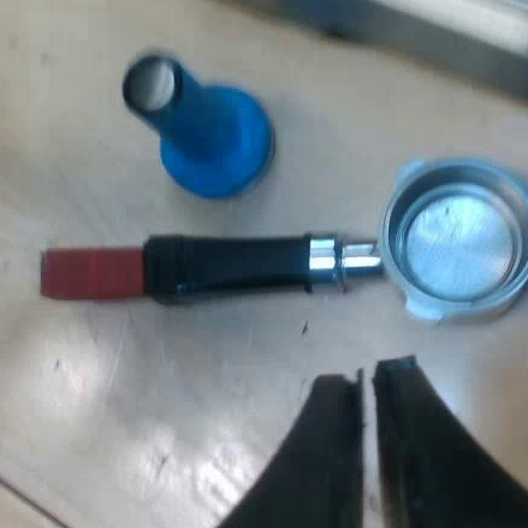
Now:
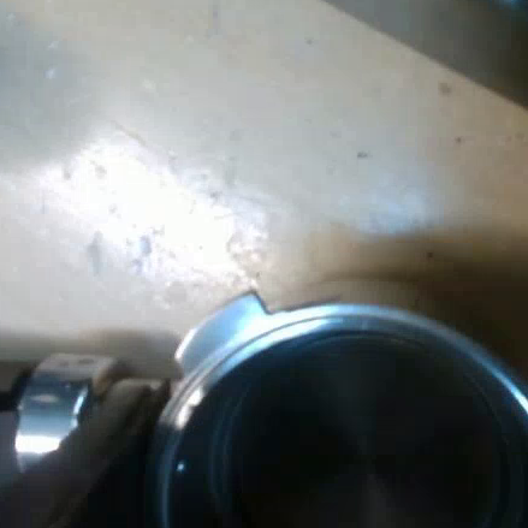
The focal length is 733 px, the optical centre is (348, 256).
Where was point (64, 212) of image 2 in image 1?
[318, 183]
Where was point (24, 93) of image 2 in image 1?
[303, 135]
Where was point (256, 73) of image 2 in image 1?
[405, 119]
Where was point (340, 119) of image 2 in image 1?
[441, 134]
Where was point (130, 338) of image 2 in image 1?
[346, 236]
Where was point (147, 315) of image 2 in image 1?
[354, 225]
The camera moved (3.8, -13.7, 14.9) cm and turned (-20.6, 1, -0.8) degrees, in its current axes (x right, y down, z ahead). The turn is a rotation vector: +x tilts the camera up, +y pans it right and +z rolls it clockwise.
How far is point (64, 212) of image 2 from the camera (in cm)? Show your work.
Same point in image 1: (318, 183)
Lens distortion: small
With the camera's turn undone = (318, 183) rotated by (20.6, -1, 0.8) degrees = (304, -107)
Shift in y = -107 - 212 = -319 px
Pixels from centre = -107 - 256 = -363 px
Depth = (focal length * move down - pixels from centre * move ahead) / shift = (733 * (-13.7) - (-363) * 14.9) / (-319) = (-10042.1 - (-5408.7)) / (-319) = -4633.4 / (-319) = 14.5 cm
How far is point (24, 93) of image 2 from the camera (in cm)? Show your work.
Same point in image 1: (303, 135)
Lens distortion: small
With the camera's turn undone = (303, 135) rotated by (20.6, -1, 0.8) degrees = (287, -168)
Shift in x = 287 - 24 = 263 px
Pixels from centre = 287 - 348 = -61 px
Depth = (focal length * move right - pixels from centre * move ahead) / shift = (733 * 3.8 - (-61) * 14.9) / 263 = (2785.4 - (-908.9)) / 263 = 3694.3 / 263 = 14.0 cm
